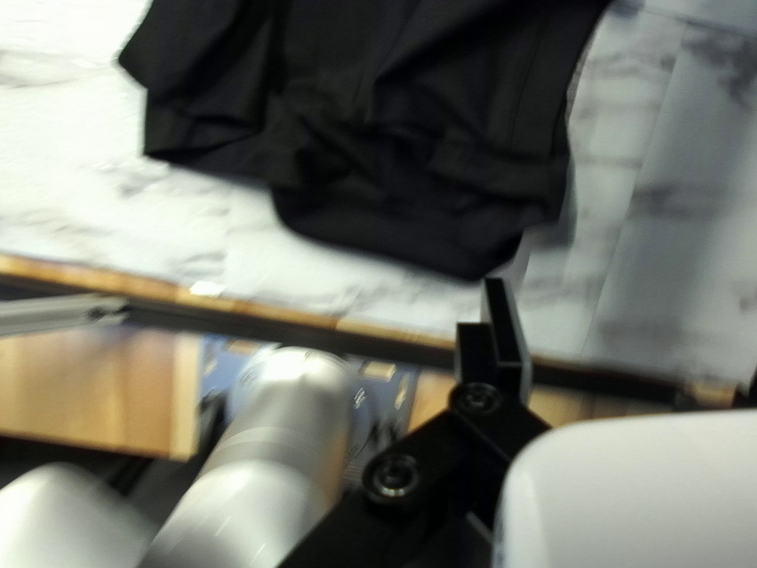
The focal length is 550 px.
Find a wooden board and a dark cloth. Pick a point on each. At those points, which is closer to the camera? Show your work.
Wooden board: pixel (90, 387), depth: about 49.4 cm
Dark cloth: pixel (380, 103), depth: about 39.1 cm
Compare the depths: 39.1 < 49.4
Answer: dark cloth
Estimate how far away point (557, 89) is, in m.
0.39
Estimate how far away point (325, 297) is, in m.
0.46
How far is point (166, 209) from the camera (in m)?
0.43
